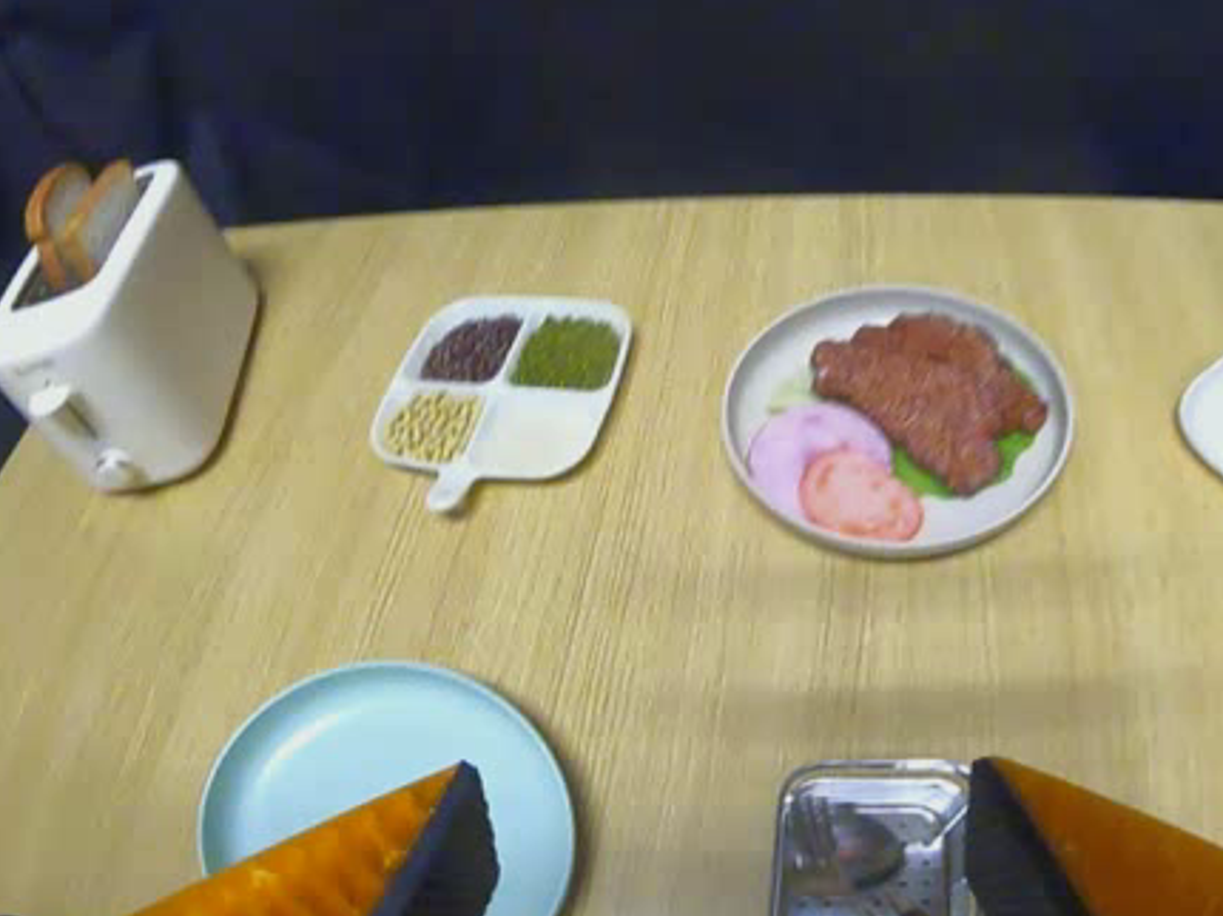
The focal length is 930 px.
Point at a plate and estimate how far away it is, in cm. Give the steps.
Position in the image: (772, 376)
Endpoints: (723, 421), (1070, 421)
Span in pixels = 1070 - 723 = 347 px
Actual span: about 19.9 cm
Depth = focal length * actual span / span in pixels = 930 * 19.9 / 347 = 53.3 cm
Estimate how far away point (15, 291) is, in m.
0.506
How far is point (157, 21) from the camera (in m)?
0.754
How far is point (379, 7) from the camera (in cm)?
71.8
